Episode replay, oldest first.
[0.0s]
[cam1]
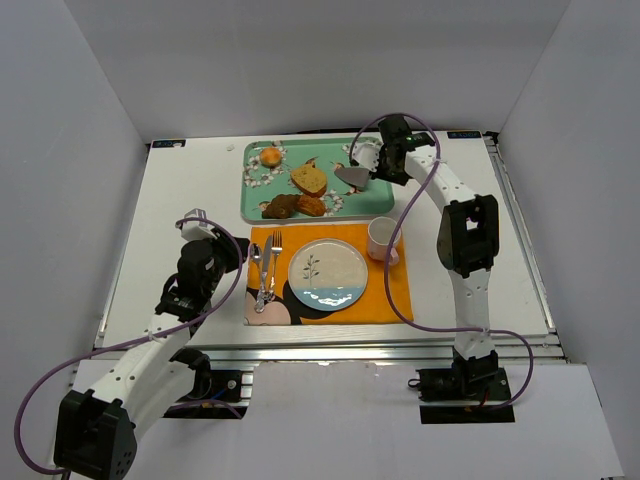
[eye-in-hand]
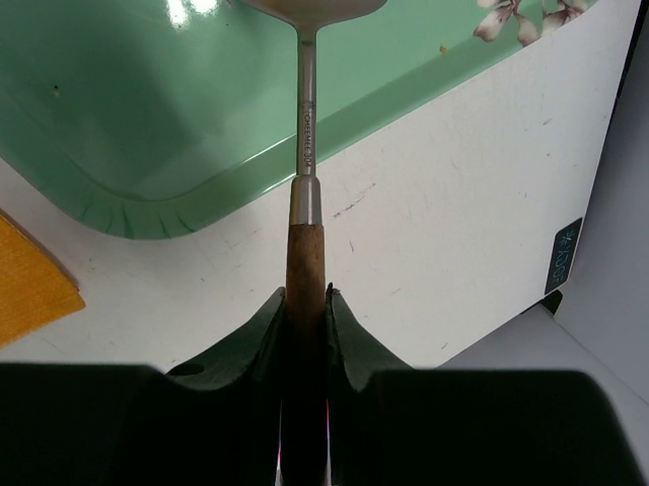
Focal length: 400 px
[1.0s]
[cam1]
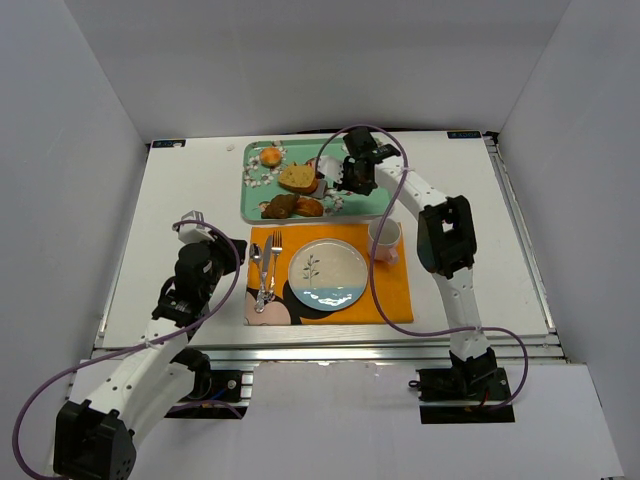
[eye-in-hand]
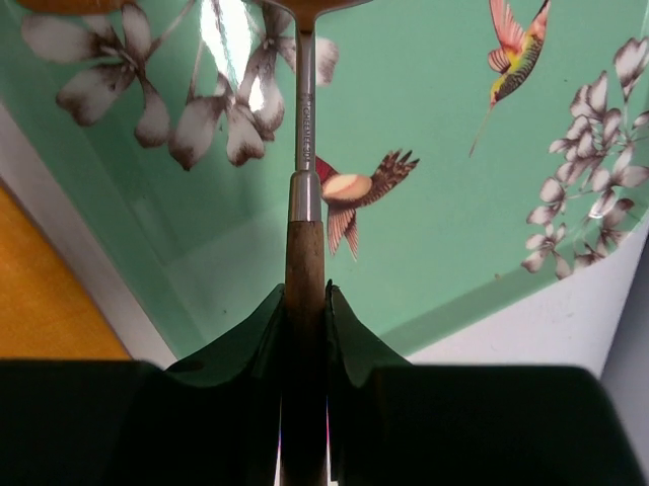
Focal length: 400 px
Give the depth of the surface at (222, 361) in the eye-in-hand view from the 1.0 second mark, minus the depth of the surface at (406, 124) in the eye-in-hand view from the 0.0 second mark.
-14.9cm.
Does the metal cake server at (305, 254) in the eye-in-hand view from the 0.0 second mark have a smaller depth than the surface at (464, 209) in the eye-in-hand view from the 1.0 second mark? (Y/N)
Y.
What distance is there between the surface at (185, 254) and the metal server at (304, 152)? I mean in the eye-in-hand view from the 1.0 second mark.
8.6cm.
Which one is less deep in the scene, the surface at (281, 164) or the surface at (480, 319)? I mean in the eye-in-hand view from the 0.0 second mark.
The surface at (281, 164).
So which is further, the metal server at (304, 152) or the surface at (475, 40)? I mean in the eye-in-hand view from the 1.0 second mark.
The surface at (475, 40).
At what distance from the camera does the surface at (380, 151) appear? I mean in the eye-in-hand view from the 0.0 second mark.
23.0cm.
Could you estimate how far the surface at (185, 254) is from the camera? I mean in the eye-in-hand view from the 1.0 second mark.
17.4cm.
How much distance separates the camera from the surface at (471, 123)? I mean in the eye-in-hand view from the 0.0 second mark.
24.8cm.
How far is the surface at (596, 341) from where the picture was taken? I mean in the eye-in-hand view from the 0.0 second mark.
45.5cm.
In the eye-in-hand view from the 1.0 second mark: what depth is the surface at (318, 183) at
11.8cm.
